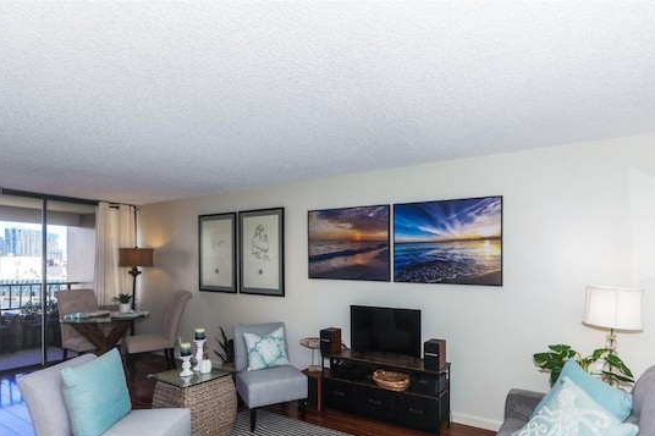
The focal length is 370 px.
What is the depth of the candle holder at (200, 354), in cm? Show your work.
Endpoints: (199, 340), (199, 372)
Actual size: about 29.4 cm
Size in pixels = 372 - 340 = 32 px
Depth = focal length * actual size / size in pixels = 370 * 29.4 / 32 = 339.9 cm
